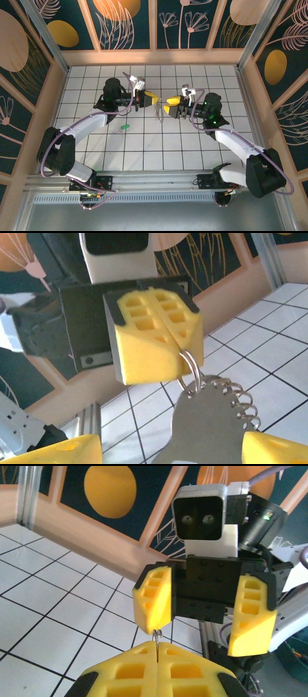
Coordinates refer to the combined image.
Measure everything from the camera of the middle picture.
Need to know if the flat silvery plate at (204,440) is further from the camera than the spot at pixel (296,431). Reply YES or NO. NO
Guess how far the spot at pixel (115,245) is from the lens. 0.162 m
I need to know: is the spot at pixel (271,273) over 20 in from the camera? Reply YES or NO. YES
